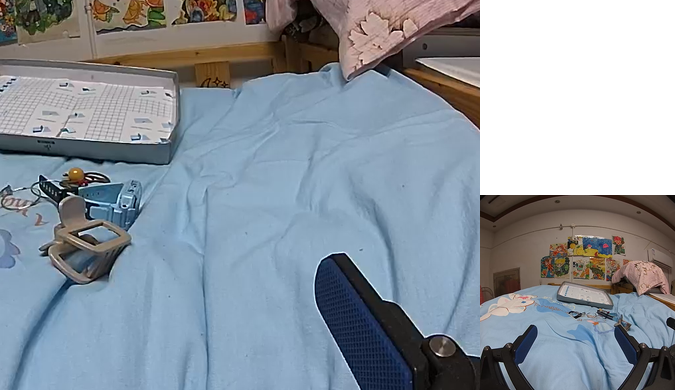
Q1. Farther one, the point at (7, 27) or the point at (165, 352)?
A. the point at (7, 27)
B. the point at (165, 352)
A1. A

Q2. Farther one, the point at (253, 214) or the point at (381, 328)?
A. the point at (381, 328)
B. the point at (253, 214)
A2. B

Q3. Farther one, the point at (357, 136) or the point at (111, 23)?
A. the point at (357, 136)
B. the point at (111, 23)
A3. B

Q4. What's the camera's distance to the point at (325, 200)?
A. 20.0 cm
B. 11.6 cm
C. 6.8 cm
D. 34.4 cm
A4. D

